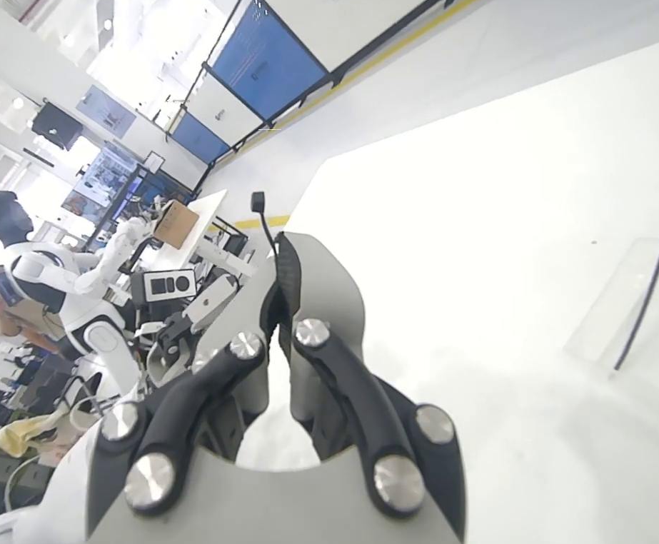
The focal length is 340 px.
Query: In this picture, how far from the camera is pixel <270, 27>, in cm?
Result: Roughly 270.7 centimetres
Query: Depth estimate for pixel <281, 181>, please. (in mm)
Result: Roughly 2697 millimetres
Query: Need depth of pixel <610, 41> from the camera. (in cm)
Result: Roughly 119.7 centimetres
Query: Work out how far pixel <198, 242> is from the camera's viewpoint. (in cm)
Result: Roughly 150.9 centimetres
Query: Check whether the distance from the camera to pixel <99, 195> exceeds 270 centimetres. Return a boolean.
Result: True
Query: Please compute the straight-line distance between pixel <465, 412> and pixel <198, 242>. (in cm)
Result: Roughly 145.4 centimetres
